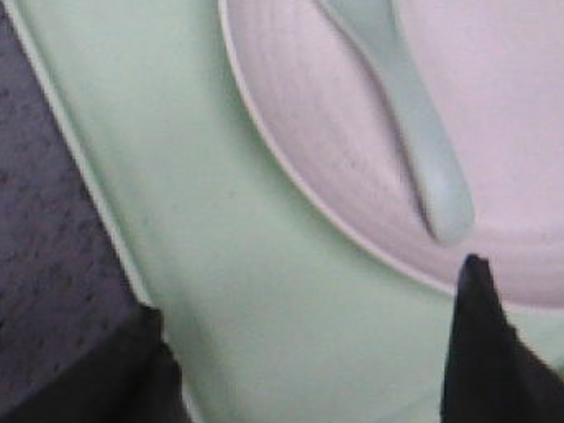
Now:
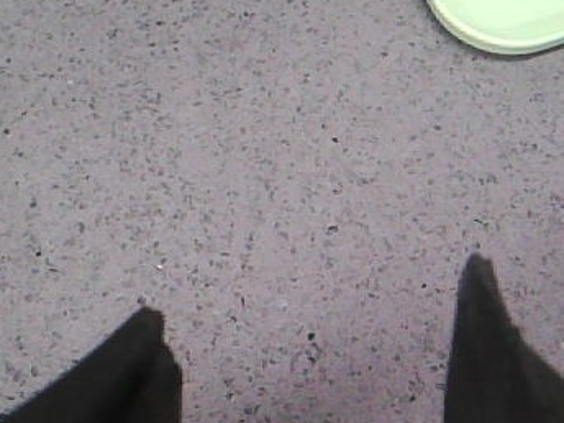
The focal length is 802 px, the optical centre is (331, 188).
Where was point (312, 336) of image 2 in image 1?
out of view
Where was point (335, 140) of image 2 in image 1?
out of view
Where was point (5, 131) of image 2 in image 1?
out of view
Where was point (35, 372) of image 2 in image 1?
out of view
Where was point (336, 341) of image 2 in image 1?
out of view
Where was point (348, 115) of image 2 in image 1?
out of view
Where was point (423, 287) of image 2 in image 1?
out of view
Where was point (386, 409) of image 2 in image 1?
out of view
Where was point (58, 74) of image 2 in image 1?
out of view
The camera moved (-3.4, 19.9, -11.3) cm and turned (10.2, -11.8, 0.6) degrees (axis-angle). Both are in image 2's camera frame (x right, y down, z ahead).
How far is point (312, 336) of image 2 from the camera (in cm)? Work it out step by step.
Match in image 1: out of view, so can't triangulate
Estimated depth: about 27.9 cm
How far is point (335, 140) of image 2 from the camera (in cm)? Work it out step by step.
Match in image 1: out of view, so can't triangulate
Estimated depth: about 31.5 cm
